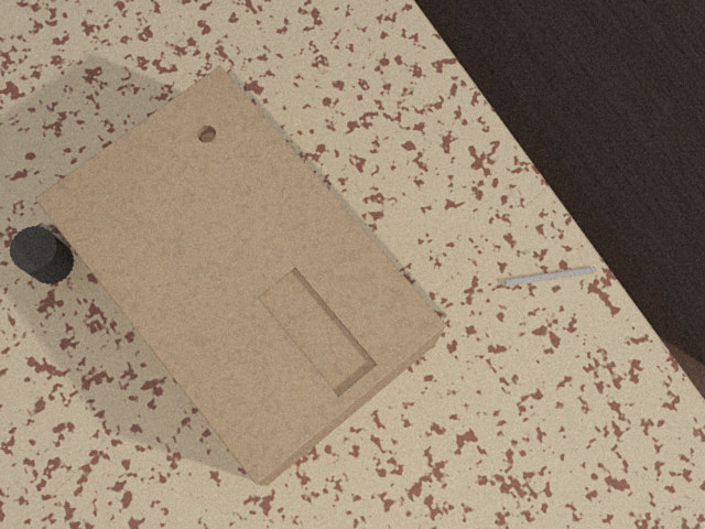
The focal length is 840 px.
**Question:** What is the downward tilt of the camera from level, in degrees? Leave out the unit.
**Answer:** 75

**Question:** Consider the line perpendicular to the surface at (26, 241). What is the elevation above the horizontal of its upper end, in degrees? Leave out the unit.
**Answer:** 90

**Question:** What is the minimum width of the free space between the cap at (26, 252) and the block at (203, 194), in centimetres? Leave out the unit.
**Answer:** 0.5

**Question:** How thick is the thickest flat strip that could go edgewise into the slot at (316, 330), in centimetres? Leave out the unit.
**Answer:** 2.1

